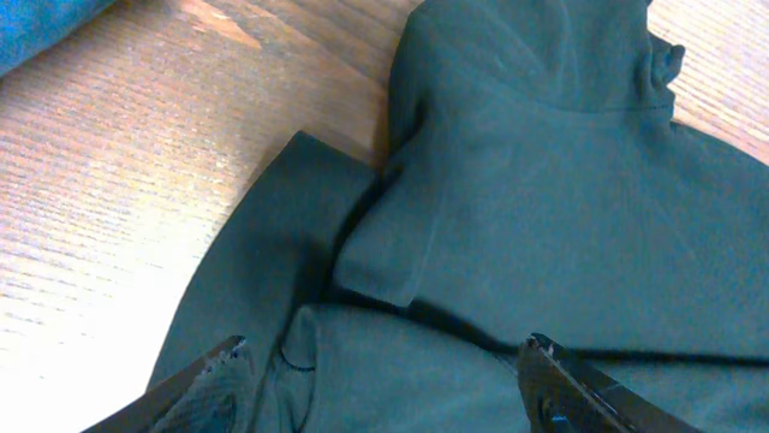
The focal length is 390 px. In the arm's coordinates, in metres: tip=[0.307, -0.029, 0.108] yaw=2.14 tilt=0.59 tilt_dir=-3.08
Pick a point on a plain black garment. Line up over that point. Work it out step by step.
Plain black garment: pixel (559, 218)
Where the gripper would land: (316, 292)
Error right in the picture: about 0.156 m
Error up in the picture: about 0.041 m
Picture right, in the arm's axes = (cos(yaw), sin(yaw)) = (cos(2.14), sin(2.14)) = (-0.539, 0.842)
Picture up, in the arm's axes = (-sin(yaw), cos(yaw)) = (-0.842, -0.539)
Move = error right * picture right + error up * picture up = 0.156 * (-0.539, 0.842) + 0.041 * (-0.842, -0.539) = (-0.119, 0.109) m
Goal = tip + move = (0.307, -0.029) + (-0.119, 0.109) = (0.188, 0.080) m
Distance to move = sqrt((-0.119)^2 + 0.109^2) = 0.161 m
Lined up already (within 0.02 m)? 0.161 >= 0.02, so no
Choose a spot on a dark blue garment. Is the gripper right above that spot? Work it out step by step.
Dark blue garment: pixel (39, 22)
Where the gripper would land: (316, 292)
Error right in the picture: about -0.099 m
Error up in the picture: about 0.097 m
Picture right, in the arm's axes = (cos(yaw), sin(yaw)) = (cos(2.14), sin(2.14)) = (-0.539, 0.842)
Picture up, in the arm's axes = (-sin(yaw), cos(yaw)) = (-0.842, -0.539)
Move = error right * picture right + error up * picture up = -0.099 * (-0.539, 0.842) + 0.097 * (-0.842, -0.539) = (-0.028, -0.136) m
Goal = tip + move = (0.307, -0.029) + (-0.028, -0.136) = (0.279, -0.165) m
Distance to move = sqrt((-0.028)^2 + (-0.136)^2) = 0.139 m
Lined up (within 0.02 m)? 0.139 >= 0.02, so no
